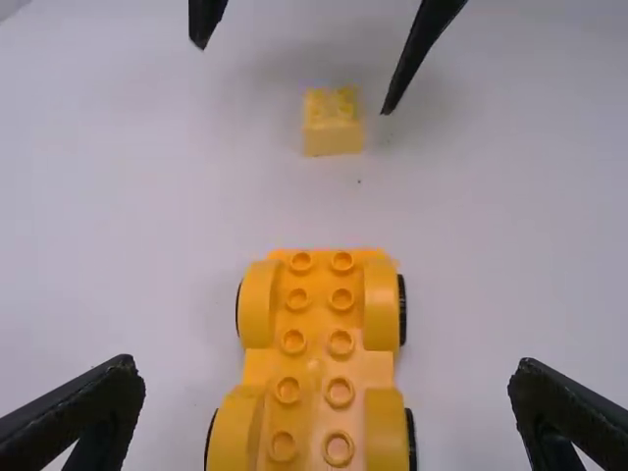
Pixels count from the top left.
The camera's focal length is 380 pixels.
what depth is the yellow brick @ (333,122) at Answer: 8.1 inches
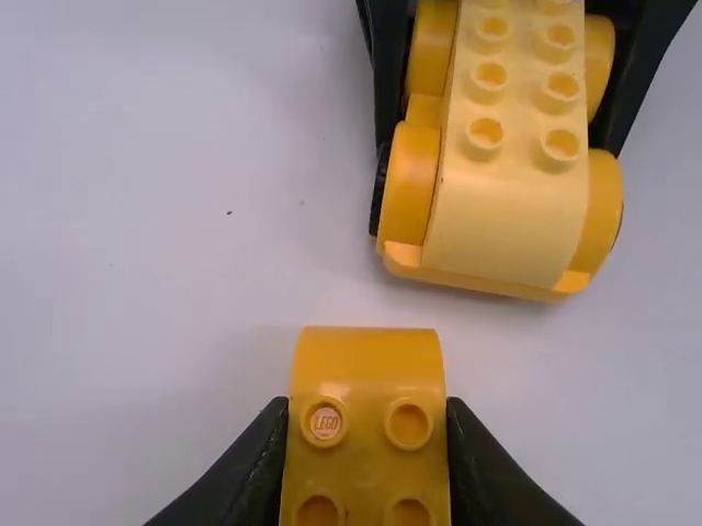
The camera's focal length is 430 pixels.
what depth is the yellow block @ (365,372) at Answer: 3.5 inches
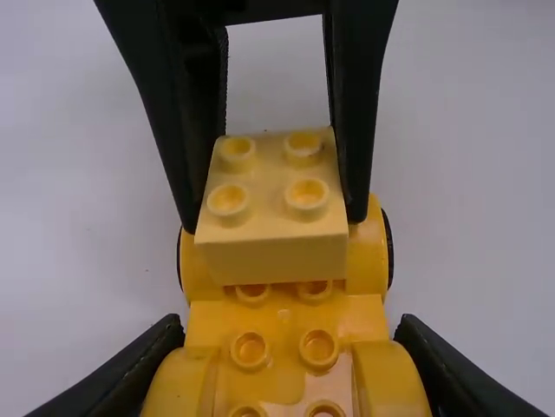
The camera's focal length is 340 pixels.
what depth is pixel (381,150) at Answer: 6.1 inches
